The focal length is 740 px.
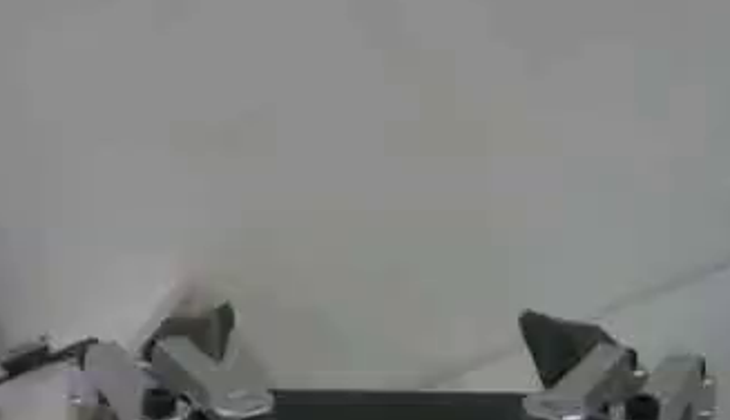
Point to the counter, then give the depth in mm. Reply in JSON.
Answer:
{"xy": [706, 331], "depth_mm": 634}

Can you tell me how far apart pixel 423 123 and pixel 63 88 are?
36.5cm

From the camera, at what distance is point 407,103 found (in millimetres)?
693

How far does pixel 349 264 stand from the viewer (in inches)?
29.63

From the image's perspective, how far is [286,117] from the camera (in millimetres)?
711

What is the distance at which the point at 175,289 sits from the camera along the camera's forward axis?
2.477 ft

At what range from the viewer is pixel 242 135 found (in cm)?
72.3

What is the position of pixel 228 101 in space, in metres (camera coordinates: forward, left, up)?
(0.713, 0.134, 0.107)

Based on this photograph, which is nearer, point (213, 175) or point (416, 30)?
point (416, 30)

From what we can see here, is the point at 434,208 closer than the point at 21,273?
Yes

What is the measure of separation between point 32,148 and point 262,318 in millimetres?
299

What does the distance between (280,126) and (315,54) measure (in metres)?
0.08

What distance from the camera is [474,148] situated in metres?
0.70

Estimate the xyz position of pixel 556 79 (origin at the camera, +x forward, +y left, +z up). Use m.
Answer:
(0.670, -0.175, 0.120)

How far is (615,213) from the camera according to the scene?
27.76 inches

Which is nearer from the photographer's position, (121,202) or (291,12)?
(291,12)

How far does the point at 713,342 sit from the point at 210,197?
0.47 meters

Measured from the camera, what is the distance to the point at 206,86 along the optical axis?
711mm
